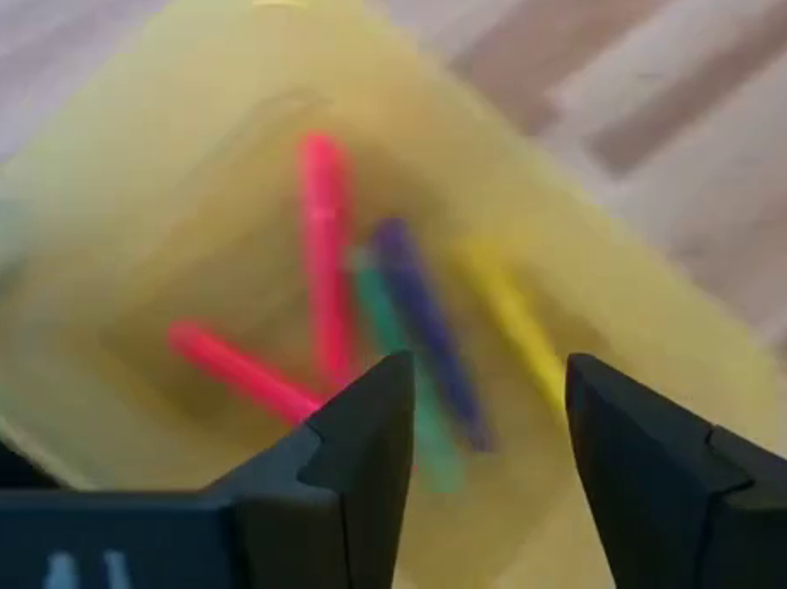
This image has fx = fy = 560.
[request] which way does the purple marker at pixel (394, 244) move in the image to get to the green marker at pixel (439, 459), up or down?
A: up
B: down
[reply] B: down
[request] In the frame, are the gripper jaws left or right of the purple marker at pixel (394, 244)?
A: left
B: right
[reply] B: right
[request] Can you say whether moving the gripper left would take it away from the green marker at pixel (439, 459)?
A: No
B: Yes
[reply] A: No
